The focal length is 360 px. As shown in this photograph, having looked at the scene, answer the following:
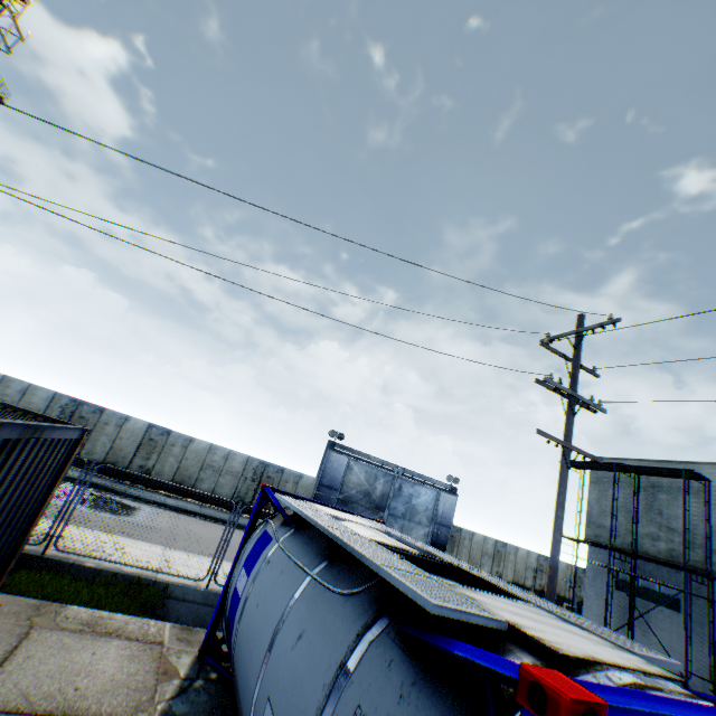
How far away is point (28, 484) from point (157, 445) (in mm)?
17682

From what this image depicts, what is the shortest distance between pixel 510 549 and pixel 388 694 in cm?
3340

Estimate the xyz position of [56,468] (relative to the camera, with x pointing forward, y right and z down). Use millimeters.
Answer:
(6039, -5086, 1859)

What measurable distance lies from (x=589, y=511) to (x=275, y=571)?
2384 centimetres

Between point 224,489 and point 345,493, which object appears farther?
point 345,493

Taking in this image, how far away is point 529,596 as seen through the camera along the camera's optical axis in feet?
13.5

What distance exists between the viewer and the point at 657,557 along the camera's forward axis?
18203 millimetres

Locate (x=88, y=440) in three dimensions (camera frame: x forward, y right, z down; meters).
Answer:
(19.81, -14.89, 4.55)

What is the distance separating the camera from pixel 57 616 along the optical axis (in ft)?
20.1

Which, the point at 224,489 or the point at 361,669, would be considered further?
the point at 224,489

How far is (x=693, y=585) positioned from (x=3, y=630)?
24.7 metres

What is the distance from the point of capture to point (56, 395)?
1962 centimetres

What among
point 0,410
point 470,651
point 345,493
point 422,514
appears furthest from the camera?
point 422,514

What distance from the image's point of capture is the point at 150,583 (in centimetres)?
878

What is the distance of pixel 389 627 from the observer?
9.34 ft

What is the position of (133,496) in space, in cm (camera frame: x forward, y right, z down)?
(1769, -1108, 683)

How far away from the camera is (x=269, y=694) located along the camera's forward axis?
3467 millimetres

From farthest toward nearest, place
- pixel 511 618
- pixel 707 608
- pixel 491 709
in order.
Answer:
1. pixel 707 608
2. pixel 511 618
3. pixel 491 709

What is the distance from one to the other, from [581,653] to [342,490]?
24.0 metres

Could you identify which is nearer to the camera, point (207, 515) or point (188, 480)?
point (207, 515)

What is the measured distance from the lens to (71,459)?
6398 millimetres

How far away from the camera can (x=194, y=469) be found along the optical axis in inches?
850

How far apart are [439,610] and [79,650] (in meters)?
6.47
